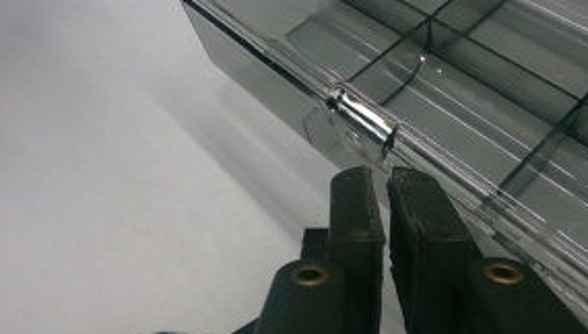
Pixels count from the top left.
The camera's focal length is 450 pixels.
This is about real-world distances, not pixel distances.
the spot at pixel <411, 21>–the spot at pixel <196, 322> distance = 13 cm
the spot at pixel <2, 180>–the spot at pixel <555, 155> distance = 21 cm
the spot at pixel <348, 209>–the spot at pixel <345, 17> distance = 14 cm
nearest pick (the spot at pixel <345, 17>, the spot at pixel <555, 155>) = the spot at pixel <555, 155>
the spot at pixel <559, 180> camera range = 14 cm
